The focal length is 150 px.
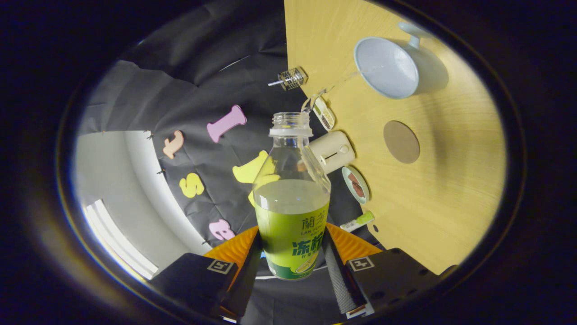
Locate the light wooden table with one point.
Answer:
(441, 189)

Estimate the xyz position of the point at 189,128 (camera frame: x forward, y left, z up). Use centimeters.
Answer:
(85.0, 77.1, 31.4)

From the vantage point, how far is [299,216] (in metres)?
0.094

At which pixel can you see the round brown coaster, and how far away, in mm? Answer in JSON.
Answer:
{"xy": [401, 142], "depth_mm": 271}

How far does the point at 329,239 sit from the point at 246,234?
0.241 feet

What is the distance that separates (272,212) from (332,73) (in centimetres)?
47.9

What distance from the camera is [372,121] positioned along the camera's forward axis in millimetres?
344

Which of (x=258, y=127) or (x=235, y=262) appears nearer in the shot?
(x=235, y=262)

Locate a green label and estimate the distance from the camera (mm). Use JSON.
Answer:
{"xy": [286, 236], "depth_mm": 99}

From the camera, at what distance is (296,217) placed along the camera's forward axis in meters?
0.094

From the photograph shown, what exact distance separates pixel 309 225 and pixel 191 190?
1.192m

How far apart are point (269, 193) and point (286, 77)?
611mm

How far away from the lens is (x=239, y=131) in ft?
2.709

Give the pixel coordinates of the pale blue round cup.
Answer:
[386, 67]

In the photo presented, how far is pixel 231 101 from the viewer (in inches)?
31.14

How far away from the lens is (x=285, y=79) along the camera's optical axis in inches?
20.25

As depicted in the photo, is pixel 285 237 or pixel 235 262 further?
pixel 285 237

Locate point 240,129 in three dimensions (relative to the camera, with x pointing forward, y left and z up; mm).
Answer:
(822, 321, 253)

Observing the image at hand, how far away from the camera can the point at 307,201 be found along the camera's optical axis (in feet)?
0.315

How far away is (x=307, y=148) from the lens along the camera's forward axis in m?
0.109

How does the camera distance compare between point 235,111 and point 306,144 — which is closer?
point 306,144
